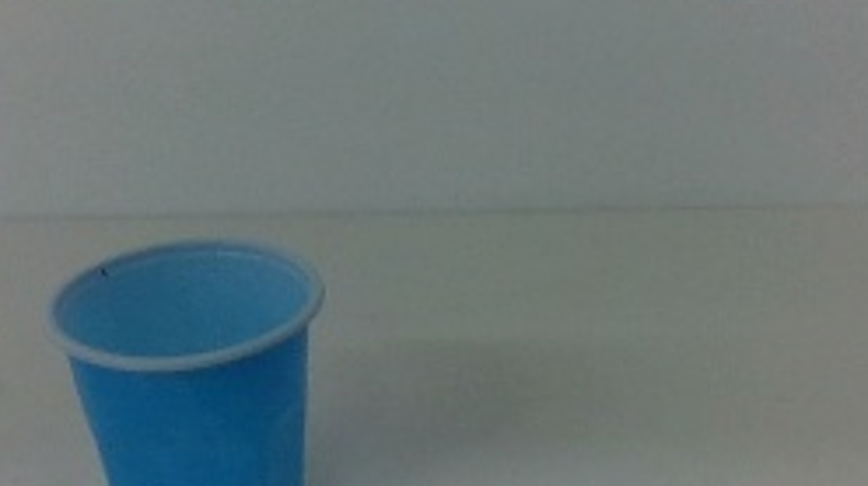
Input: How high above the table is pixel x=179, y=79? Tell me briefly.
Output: It's 2.5 inches up.
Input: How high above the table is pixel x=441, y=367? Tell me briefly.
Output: It's 0.0 inches up.
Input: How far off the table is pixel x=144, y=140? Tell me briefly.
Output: Its height is 1.5 inches.
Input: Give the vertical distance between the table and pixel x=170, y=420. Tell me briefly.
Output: It's 2.3 inches up.
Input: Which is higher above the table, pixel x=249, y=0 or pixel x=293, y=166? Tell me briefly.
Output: Pixel x=249, y=0 is higher.
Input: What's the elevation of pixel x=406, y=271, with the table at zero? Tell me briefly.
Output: Its height is 0.0 inches.
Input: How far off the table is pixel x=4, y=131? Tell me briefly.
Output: It's 1.7 inches up.
